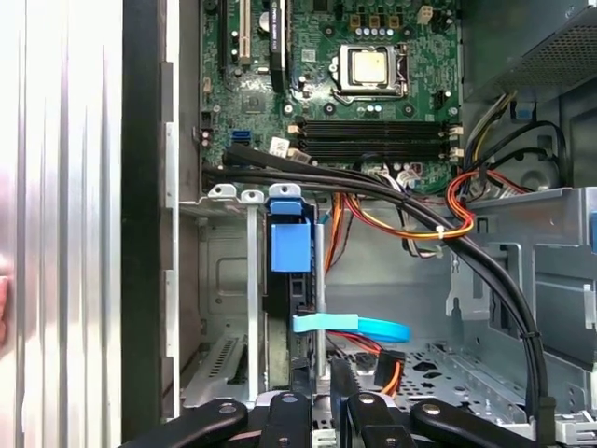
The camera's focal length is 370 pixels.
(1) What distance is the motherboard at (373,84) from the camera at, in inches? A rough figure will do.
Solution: Estimated at 13 in.
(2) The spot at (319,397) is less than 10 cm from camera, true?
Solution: No
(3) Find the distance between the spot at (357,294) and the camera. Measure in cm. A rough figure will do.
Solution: Its depth is about 36 cm.
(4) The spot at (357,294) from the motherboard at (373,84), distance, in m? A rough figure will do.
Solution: Best guess: 0.20 m.
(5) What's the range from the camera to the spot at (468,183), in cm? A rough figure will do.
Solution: The spot at (468,183) sits about 34 cm away.
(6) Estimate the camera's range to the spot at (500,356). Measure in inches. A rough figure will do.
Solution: It's roughly 11 in from the lens.
